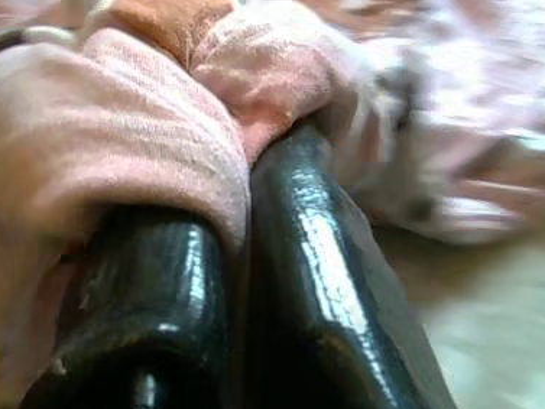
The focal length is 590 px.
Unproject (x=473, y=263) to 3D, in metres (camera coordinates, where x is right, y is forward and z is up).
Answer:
(0.132, 0.407, -0.040)

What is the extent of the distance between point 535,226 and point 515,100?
3.87 inches

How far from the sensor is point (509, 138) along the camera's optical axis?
1.375ft

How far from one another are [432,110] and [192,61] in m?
0.396

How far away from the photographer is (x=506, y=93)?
474 millimetres

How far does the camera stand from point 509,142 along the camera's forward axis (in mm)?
418

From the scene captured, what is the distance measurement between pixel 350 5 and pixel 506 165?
0.787 ft

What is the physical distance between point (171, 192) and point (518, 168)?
39.6cm

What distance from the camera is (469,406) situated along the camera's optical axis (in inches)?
13.46

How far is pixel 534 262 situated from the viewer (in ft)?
1.356

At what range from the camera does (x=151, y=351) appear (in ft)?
0.247

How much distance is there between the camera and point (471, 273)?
402mm

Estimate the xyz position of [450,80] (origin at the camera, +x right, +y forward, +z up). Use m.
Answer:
(0.145, 0.500, 0.103)

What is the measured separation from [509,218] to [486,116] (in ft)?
0.260

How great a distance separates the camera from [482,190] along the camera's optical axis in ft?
1.313

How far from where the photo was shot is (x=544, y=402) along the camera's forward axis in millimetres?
350

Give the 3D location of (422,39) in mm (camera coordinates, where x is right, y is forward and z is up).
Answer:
(129, 527, 145)
